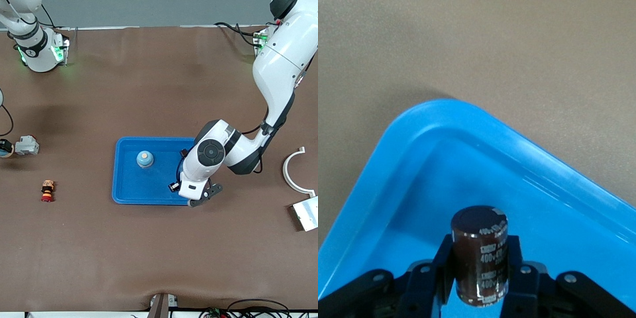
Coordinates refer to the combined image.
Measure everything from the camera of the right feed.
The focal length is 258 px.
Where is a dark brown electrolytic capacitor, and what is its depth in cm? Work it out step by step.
Position in the image: (479, 241)
Edges: (454, 256), (507, 256)
Apparent size = 507 - 454 = 53 px
Physical size ~ 2.7 cm
Distance = focal length * physical size / apparent size = 258 * 2.7 / 53 = 13.1 cm
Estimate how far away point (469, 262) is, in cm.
12.7
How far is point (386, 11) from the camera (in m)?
0.14
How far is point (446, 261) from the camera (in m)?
0.13
